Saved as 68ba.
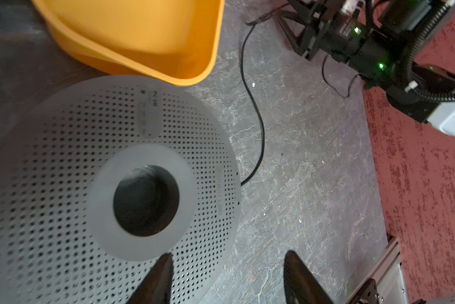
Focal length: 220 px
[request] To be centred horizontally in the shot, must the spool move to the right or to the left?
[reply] Right
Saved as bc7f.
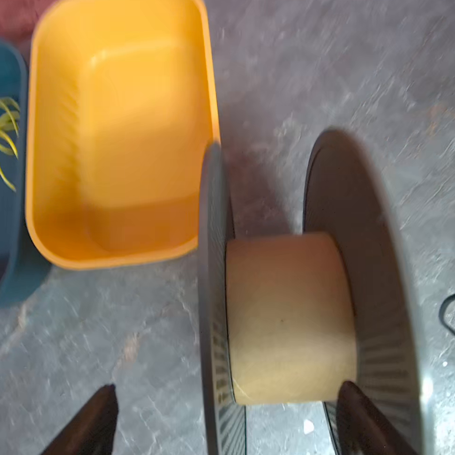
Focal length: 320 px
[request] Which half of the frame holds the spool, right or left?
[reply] Right
